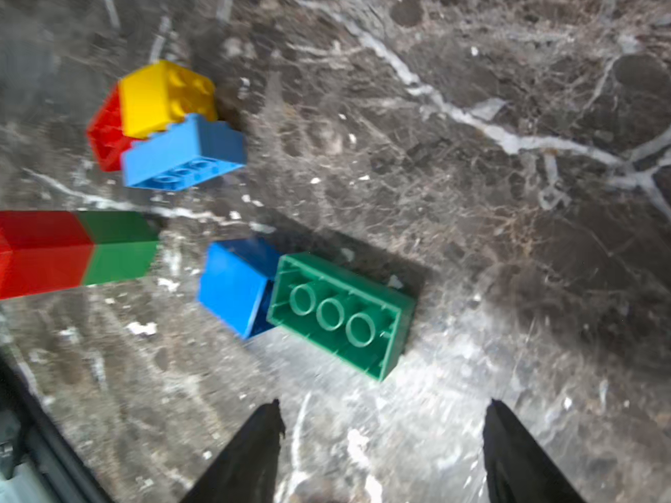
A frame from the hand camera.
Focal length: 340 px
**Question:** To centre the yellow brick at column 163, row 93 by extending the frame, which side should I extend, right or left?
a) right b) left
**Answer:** b

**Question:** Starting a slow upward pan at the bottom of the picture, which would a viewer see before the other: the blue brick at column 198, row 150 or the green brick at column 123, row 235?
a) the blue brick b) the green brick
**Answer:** b

